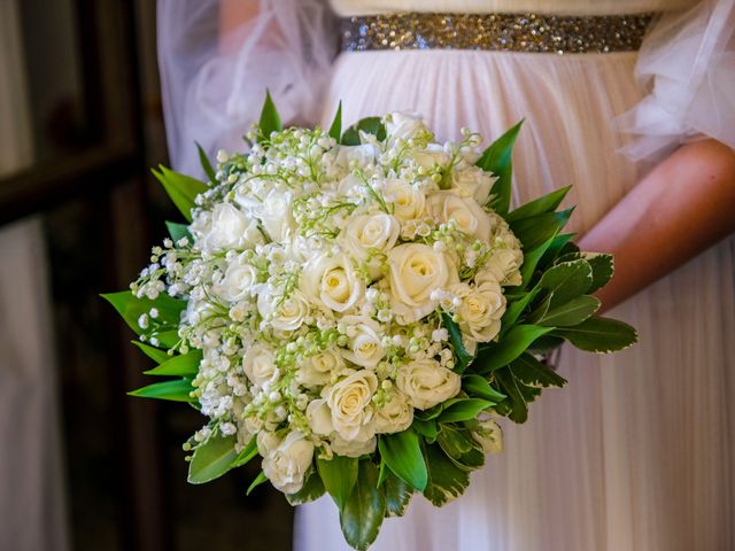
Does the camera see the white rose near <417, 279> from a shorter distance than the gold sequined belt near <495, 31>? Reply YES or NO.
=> YES
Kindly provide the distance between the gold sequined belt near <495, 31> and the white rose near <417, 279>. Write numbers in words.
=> Two hundred eighty-four millimetres
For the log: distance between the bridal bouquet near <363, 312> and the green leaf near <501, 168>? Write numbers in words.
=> One hundred seventy-six millimetres
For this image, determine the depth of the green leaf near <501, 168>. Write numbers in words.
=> Nine hundred fifty-five millimetres
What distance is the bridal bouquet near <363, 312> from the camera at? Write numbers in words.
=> Eight hundred forty-seven millimetres
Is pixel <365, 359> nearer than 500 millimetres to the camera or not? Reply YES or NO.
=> NO
